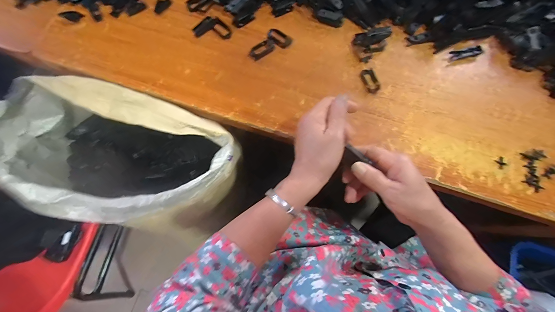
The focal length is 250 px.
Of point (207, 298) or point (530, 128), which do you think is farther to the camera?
point (530, 128)

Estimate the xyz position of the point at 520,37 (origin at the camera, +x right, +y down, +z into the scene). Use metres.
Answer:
(0.473, -0.231, 0.488)

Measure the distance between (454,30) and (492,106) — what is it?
0.520 ft

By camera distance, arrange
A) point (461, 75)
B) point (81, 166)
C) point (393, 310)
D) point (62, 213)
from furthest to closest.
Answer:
point (81, 166)
point (461, 75)
point (62, 213)
point (393, 310)

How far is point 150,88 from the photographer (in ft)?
1.475

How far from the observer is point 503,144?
44.2 centimetres

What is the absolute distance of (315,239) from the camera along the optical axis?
45.0cm

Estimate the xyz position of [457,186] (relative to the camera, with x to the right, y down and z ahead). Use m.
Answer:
(0.301, 0.051, 0.419)

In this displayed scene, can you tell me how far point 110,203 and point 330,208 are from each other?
399mm

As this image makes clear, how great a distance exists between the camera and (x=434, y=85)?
1.542 feet

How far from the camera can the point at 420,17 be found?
0.488 meters

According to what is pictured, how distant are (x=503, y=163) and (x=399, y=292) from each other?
35.4cm

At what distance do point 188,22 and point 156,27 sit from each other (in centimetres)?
6.3

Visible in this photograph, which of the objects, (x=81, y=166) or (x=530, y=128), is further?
(x=81, y=166)

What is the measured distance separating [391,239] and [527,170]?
0.257 meters

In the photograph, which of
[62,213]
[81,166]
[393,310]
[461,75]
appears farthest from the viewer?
[81,166]

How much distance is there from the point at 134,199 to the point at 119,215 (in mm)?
46

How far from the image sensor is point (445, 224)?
0.999ft

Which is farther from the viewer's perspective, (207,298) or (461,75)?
(461,75)

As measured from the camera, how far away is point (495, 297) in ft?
1.022

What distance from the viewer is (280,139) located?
0.443 m

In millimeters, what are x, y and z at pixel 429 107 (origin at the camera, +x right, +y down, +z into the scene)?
(276, -88, 456)

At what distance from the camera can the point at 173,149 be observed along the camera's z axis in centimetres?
50.9
